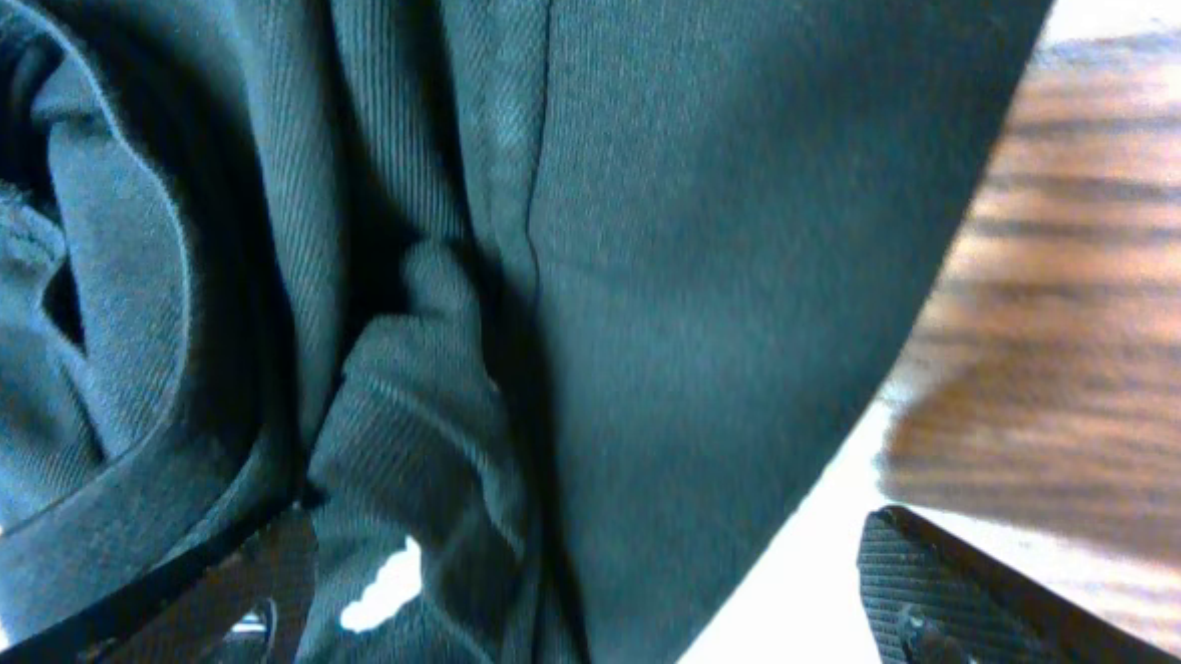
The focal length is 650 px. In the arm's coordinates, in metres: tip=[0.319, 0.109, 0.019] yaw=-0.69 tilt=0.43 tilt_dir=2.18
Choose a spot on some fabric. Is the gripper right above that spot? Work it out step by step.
Fabric: pixel (452, 225)
Going straight down, the gripper lands at: (632, 467)
Error right in the image ≈ -0.026 m
Error up in the image ≈ 0.042 m
Image right, in the arm's axes = (cos(yaw), sin(yaw)) = (cos(-0.69), sin(-0.69)) = (0.771, -0.637)
Image up, in the arm's axes = (-sin(yaw), cos(yaw)) = (0.637, 0.771)
Move = error right * image right + error up * image up = -0.026 * (0.771, -0.637) + 0.042 * (0.637, 0.771) = (0.007, 0.049) m
Goal = tip + move = (0.319, 0.109) + (0.007, 0.049) = (0.326, 0.158) m
Length of the move = sqrt(0.007^2 + 0.049^2) = 0.049 m
Lined up (within 0.02 m)? 0.049 >= 0.02, so no
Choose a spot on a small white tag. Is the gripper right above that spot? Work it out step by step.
Small white tag: pixel (394, 590)
Going straight down, the gripper lands at: (632, 467)
Error right in the image ≈ -0.041 m
Error up in the image ≈ -0.027 m
Image right, in the arm's axes = (cos(yaw), sin(yaw)) = (cos(-0.69), sin(-0.69)) = (0.771, -0.637)
Image up, in the arm's axes = (-sin(yaw), cos(yaw)) = (0.637, 0.771)
Move = error right * image right + error up * image up = -0.041 * (0.771, -0.637) + (-0.027) * (0.637, 0.771) = (-0.049, 0.005) m
Goal = tip + move = (0.319, 0.109) + (-0.049, 0.005) = (0.270, 0.114) m
Length of the move = sqrt((-0.049)^2 + 0.005^2) = 0.049 m
Lined up (within 0.02 m)? 0.049 >= 0.02, so no
